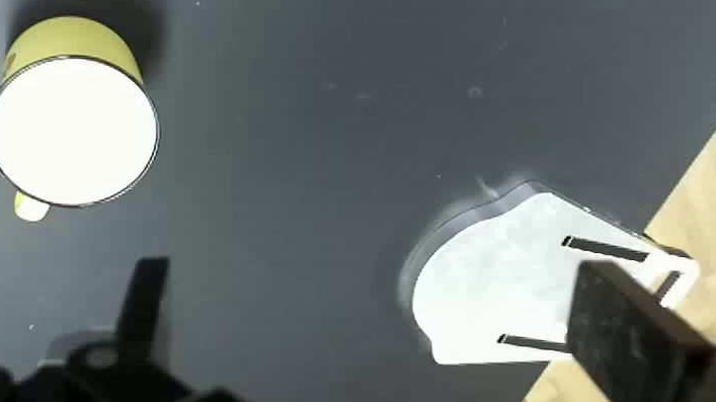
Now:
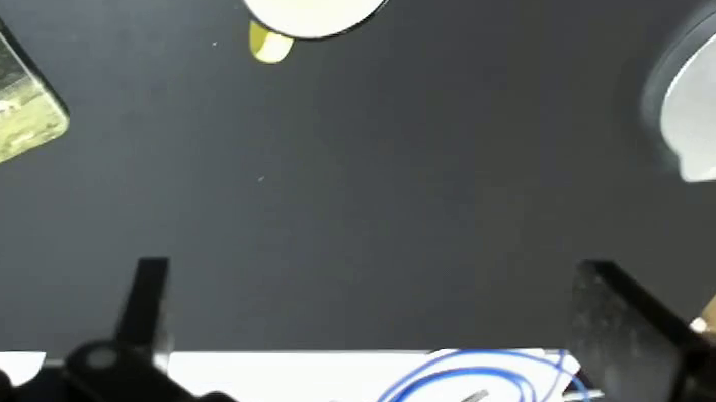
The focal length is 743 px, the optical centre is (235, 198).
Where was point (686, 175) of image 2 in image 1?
[438, 358]
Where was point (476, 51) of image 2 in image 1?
[247, 226]
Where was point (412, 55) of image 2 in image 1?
[187, 223]
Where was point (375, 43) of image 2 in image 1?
[150, 208]
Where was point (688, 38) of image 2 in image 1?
[434, 236]
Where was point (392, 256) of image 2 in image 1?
out of view
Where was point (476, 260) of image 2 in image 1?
out of view
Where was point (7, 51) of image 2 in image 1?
out of view
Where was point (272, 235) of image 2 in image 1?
hidden
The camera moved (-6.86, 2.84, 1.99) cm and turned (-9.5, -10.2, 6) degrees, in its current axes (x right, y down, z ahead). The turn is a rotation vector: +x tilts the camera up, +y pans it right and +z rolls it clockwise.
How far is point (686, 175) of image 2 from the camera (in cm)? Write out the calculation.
Same point in image 1: (438, 358)
Lens distortion: small
With the camera's turn undone = (438, 358) rotated by (9.5, 10.2, -6) degrees = (594, 209)
Disparity in x = 594 - 686 = -92 px
Pixels from centre = 594 - 235 = 359 px
Depth = (focal length * move right - pixels from centre * move ahead) / disparity = (743 * (-6.86) - 359 * 1.99) / (-92) = (-5096.98 - 714.41) / (-92) = -5811.39 / (-92) = 63.2 cm
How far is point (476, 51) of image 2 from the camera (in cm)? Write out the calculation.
Same point in image 1: (247, 226)
Lens distortion: small
With the camera's turn undone = (247, 226) rotated by (9.5, 10.2, -6) degrees = (378, 93)
Disparity in x = 378 - 476 = -98 px
Pixels from centre = 378 - 235 = 143 px
Depth = (focal length * move right - pixels from centre * move ahead) / disparity = (743 * (-6.86) - 143 * 1.99) / (-98) = (-5096.98 - 284.57) / (-98) = -5381.55 / (-98) = 54.9 cm
